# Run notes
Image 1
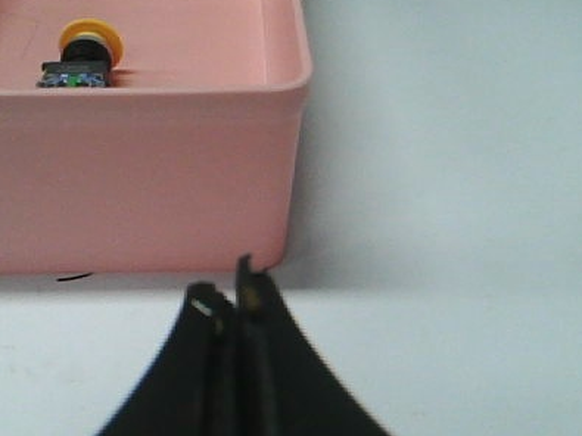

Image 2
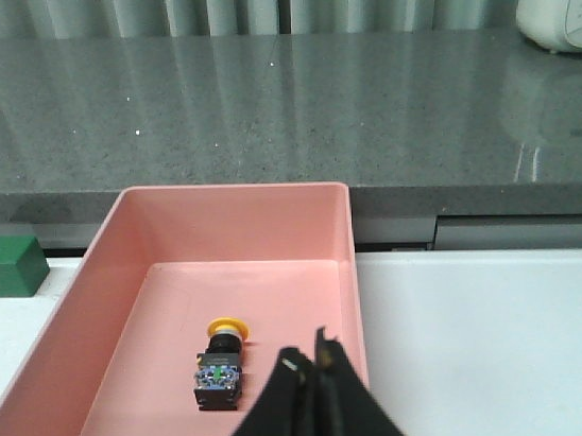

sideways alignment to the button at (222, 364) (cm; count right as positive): -7.3
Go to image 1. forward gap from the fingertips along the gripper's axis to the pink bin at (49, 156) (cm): 15.8
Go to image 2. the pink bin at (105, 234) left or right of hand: left
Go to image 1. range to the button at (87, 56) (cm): 42.0
